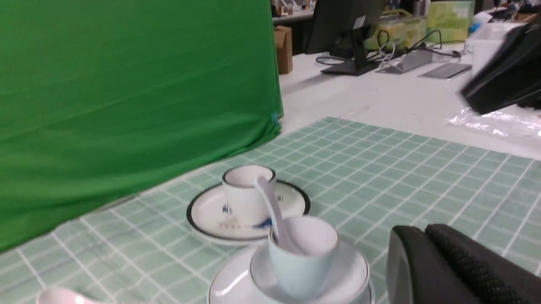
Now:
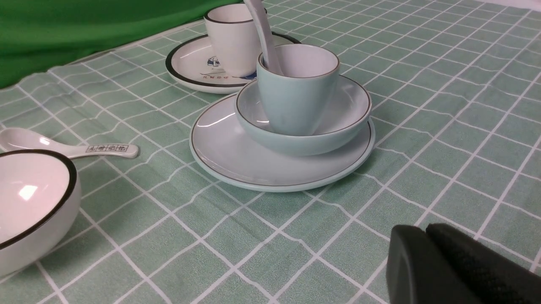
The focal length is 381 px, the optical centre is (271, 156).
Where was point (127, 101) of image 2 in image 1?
[150, 252]
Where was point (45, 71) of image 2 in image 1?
[77, 219]
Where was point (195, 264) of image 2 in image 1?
out of view
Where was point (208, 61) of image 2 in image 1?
[223, 208]
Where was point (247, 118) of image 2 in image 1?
[260, 285]
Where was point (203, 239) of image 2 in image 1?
out of view
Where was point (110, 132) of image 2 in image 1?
[135, 287]
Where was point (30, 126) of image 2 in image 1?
[63, 279]
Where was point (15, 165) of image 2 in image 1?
out of view
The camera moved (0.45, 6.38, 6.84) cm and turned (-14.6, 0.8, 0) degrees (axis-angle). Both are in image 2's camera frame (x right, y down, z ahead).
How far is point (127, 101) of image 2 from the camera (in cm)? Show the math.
Same point in image 1: (150, 252)
Lens distortion: small
With the camera's turn undone = (150, 252) rotated by (14.6, -0.8, 0) degrees = (148, 153)
Shift in y = 153 - 101 = 52 px
Pixels from centre = 153 - 156 = -3 px
Depth = (focal length * move down - pixels from centre * move ahead) / shift = (381 * 6.38 - (-3) * 6.84) / 52 = (2430.78 - (-20.52)) / 52 = 2451.3 / 52 = 47.1 cm
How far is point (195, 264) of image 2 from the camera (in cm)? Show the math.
Same point in image 1: out of view, so can't triangulate
Estimated depth ≈ 27.8 cm
